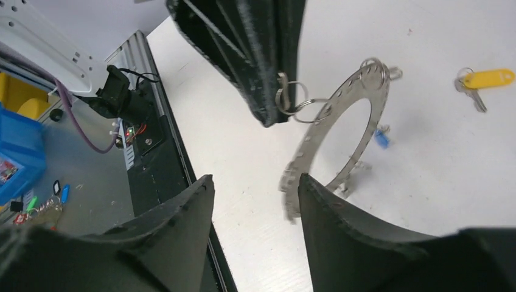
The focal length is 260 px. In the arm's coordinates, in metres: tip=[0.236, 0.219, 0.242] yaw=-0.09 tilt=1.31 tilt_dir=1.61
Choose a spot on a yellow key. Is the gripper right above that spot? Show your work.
Yellow key: at (493, 78)
Going straight down, the gripper lands at: (336, 223)
Offset right in the picture ≈ 0.203 m
Offset up in the picture ≈ 0.155 m
Picture right, in the arm's axes = (cos(yaw), sin(yaw)) = (cos(-0.09), sin(-0.09)) = (0.996, -0.090)
Picture up, in the arm's axes = (-sin(yaw), cos(yaw)) = (0.090, 0.996)
Move = offset right × picture right + offset up × picture up = 0.203 × (0.996, -0.090) + 0.155 × (0.090, 0.996) = (0.216, 0.136) m
Goal = tip + move = (0.236, 0.219) + (0.216, 0.136) = (0.452, 0.355) m
Length of the move = √(0.216² + 0.136²) = 0.255 m
Lined up (within 0.02 m)? 0.255 ≥ 0.02, so no
